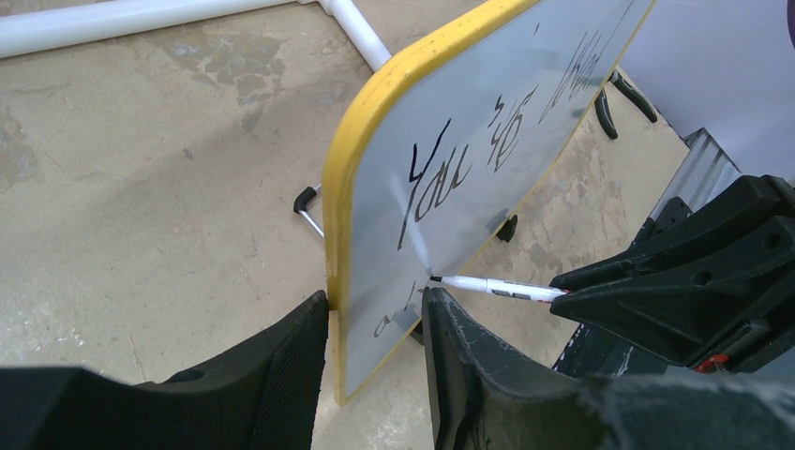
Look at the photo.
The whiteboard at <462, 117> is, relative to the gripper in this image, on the right.
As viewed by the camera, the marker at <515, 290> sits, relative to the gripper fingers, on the right.
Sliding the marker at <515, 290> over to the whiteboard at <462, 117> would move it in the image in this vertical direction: up.
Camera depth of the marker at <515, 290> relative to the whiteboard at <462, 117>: farther.
